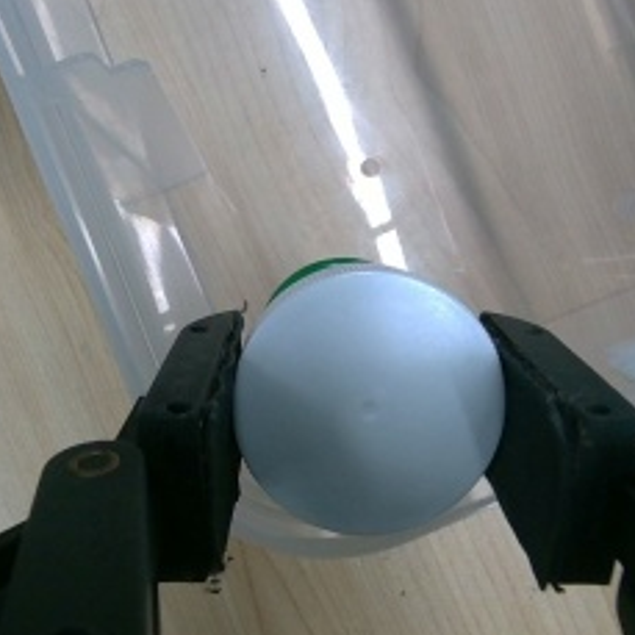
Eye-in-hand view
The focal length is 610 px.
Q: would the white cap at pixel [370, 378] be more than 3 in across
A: No
